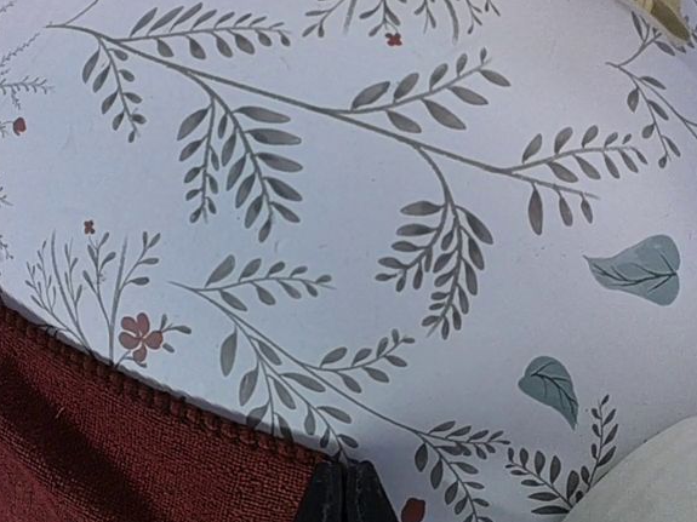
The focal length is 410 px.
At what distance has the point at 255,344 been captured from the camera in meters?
0.094

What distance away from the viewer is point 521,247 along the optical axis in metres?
0.089

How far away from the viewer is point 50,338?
0.097 metres

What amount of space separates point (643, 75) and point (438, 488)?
123 millimetres

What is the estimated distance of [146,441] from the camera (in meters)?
0.095

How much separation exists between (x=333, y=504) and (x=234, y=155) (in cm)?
8.0

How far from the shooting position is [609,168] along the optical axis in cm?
8.7

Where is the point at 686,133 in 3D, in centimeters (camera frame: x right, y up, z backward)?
(9.5, 3.6, -8.5)

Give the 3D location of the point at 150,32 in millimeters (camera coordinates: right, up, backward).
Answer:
(-54, 63, -93)

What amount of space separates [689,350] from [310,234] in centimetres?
10.9

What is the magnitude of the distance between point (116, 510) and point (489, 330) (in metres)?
0.119

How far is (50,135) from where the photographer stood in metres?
0.096

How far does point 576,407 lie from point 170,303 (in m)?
0.106

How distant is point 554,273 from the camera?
8.9 cm

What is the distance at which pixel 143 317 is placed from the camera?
0.096 meters

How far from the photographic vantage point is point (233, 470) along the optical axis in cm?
9.4

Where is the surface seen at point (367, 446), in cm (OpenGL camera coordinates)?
(0.5, -4.5, -9.3)

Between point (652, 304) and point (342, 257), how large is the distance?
0.082 meters
